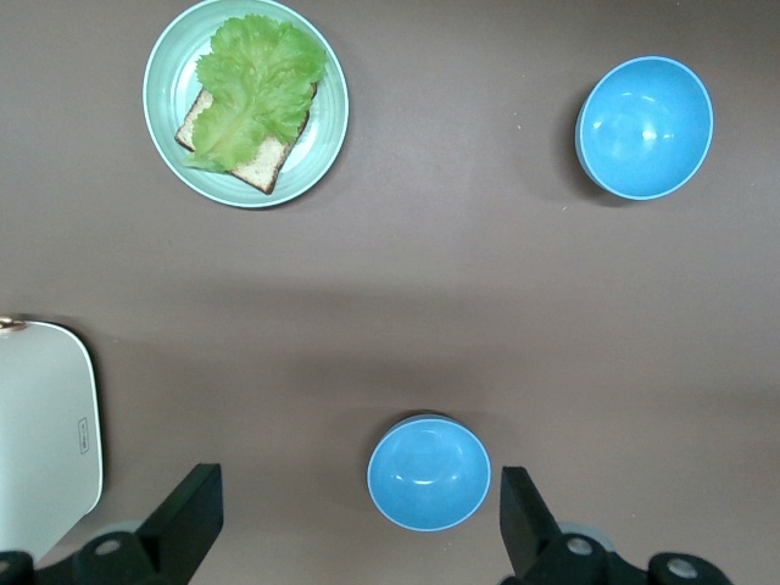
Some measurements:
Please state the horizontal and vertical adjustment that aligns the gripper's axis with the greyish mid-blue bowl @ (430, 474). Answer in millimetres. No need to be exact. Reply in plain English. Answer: It's 54 millimetres right and 182 millimetres down.
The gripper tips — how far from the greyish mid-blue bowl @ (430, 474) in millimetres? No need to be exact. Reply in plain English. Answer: I'd put it at 426 millimetres.
